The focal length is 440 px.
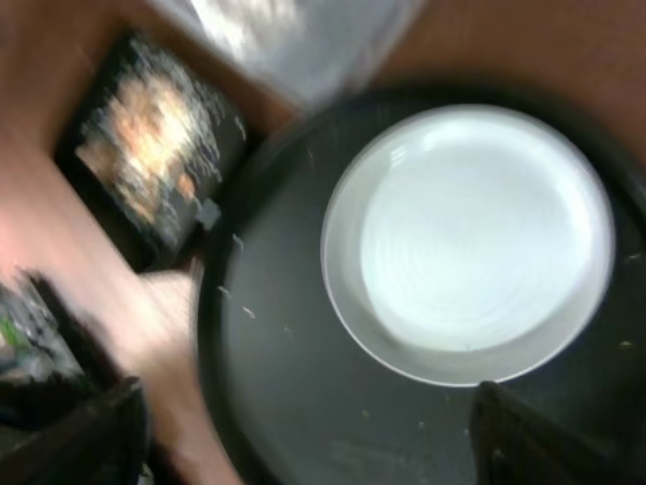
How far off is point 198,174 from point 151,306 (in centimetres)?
14.6

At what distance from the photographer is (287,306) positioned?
0.369 metres

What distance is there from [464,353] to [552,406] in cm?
5.8

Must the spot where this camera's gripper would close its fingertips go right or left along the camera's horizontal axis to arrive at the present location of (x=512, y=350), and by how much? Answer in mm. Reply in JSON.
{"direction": "right", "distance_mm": 123}

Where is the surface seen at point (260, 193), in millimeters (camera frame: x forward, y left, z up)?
(395, 57, 45)

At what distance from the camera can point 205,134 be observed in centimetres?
43.7

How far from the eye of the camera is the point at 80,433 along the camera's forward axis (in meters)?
0.066

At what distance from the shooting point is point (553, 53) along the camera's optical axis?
11.91 inches

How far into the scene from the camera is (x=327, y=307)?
35.1cm

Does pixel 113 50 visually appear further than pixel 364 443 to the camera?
Yes

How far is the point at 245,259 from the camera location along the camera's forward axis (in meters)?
0.394

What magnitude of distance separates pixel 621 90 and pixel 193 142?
1.182ft

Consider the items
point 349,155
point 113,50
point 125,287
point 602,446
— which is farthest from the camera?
point 113,50

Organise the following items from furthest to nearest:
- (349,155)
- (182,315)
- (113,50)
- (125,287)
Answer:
(113,50) → (125,287) → (182,315) → (349,155)

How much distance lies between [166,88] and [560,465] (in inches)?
19.58

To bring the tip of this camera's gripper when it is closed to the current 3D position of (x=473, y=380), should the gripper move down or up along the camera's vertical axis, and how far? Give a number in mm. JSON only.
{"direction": "down", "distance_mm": 53}

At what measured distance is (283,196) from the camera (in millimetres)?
384

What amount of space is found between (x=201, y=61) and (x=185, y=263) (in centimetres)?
21.6

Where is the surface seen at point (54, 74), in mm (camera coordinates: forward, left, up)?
(590, 376, 235)

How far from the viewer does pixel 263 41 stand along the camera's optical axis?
0.367m

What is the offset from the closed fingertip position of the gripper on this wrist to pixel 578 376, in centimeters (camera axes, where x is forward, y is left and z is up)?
(17.4, -15.8, -4.6)

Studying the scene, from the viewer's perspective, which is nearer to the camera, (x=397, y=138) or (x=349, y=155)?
(x=397, y=138)

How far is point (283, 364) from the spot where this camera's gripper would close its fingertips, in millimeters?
279

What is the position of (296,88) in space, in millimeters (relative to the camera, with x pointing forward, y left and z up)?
(391, 24, 139)

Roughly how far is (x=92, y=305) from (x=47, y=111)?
0.296 meters

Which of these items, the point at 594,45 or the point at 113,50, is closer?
the point at 594,45

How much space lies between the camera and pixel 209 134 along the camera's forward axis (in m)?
0.435
